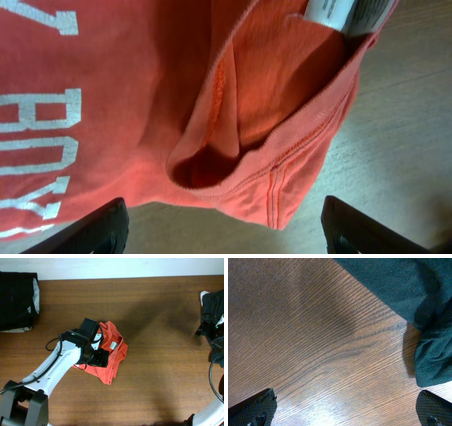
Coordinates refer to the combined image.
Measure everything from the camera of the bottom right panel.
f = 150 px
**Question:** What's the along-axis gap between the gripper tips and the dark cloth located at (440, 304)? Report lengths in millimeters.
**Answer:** 47

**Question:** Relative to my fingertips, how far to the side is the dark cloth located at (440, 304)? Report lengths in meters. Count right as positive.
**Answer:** 0.074

